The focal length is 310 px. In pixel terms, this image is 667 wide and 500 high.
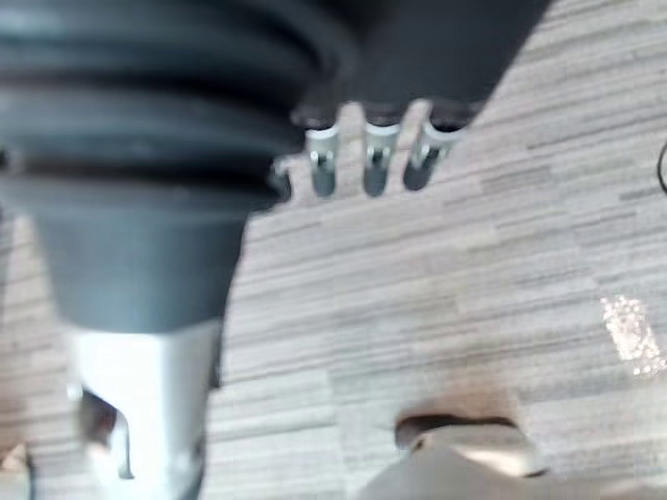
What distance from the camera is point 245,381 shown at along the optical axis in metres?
0.620

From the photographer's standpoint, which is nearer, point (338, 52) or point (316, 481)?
point (338, 52)

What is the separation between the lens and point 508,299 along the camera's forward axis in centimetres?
53.7

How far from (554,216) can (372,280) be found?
0.338 metres

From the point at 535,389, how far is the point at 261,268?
53.8 centimetres

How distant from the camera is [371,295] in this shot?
601 millimetres

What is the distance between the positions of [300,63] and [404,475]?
0.309m

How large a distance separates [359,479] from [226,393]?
29.1 centimetres

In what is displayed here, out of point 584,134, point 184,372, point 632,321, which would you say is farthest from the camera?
point 584,134

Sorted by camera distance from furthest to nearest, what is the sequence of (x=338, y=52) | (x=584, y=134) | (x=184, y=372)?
(x=584, y=134)
(x=184, y=372)
(x=338, y=52)

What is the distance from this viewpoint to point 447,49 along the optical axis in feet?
0.235

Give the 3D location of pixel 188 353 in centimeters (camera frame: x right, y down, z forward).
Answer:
(-3.6, 2.4, 8.3)

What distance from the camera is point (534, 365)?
0.504 meters

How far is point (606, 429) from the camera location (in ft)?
1.512

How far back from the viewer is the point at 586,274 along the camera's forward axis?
51.5 cm

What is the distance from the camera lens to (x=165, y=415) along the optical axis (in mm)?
89

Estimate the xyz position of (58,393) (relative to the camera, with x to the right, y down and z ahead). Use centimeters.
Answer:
(-61.1, 30.3, 71.8)

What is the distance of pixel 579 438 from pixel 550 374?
0.096m

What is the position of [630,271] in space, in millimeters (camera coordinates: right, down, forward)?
(492, 15, 499)

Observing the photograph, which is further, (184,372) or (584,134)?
(584,134)

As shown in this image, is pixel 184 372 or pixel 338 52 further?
pixel 184 372

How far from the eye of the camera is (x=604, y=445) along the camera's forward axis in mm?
457

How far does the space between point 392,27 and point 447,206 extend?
587mm
